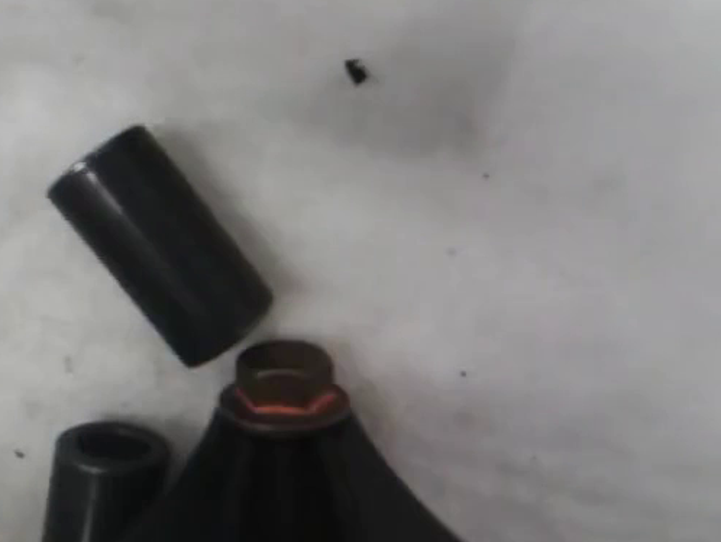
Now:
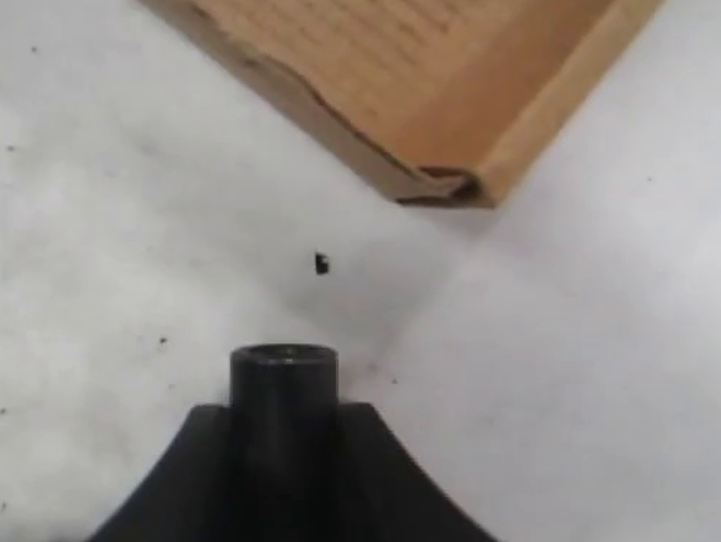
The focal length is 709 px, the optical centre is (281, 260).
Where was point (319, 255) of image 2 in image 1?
[349, 62]
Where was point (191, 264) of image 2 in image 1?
[211, 128]
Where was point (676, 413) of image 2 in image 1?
out of view
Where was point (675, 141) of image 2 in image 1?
out of view
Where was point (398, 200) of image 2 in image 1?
out of view
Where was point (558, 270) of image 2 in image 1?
out of view
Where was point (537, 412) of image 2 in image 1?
[671, 153]
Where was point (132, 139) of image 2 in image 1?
[88, 7]
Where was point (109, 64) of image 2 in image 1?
out of view
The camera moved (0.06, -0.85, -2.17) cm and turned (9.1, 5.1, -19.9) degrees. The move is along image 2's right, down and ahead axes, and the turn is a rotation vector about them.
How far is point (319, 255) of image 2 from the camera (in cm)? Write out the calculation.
Match in image 1: (349, 62)
Lens distortion: small
Corrected for the turn = (349, 62) rotated by (-9.1, -5.1, 19.9) degrees = (328, 201)
Disparity in y = 201 - 255 = -54 px
Pixels from centre = 201 - 260 = -59 px
Depth = (focal length * move down - pixels from centre * move ahead) / disparity = (709 * (-0.85) - (-59) * (-2.17)) / (-54) = (-602.65 - 128.03) / (-54) = -730.68 / (-54) = 13.5 cm
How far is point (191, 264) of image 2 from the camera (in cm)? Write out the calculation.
Match in image 1: (211, 128)
Lens distortion: small
Corrected for the turn = (211, 128) rotated by (-9.1, -5.1, 19.9) degrees = (179, 213)
Disparity in y = 213 - 264 = -51 px
Pixels from centre = 213 - 260 = -47 px
Depth = (focal length * move down - pixels from centre * move ahead) / disparity = (709 * (-0.85) - (-47) * (-2.17)) / (-51) = (-602.65 - 101.99) / (-51) = -704.64 / (-51) = 13.8 cm
